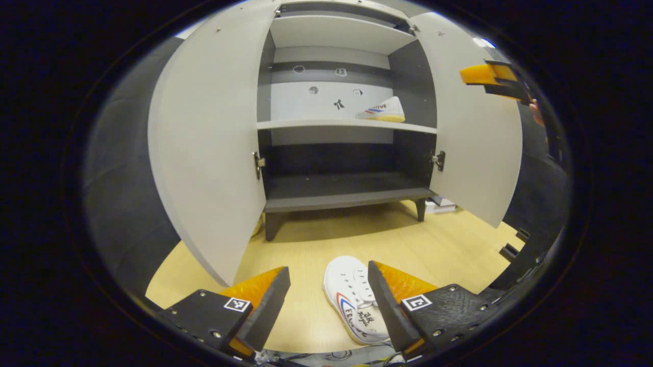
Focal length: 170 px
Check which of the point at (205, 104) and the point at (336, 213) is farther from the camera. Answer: the point at (336, 213)
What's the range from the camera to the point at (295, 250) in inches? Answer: 16.0 inches
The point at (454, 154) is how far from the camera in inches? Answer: 12.1 inches
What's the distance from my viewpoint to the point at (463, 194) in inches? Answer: 11.3 inches
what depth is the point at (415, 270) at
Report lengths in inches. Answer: 12.0 inches
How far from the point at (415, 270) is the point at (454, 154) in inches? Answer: 13.3 inches
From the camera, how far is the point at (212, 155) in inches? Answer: 6.5 inches
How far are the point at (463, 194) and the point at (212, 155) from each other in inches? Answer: 19.3 inches
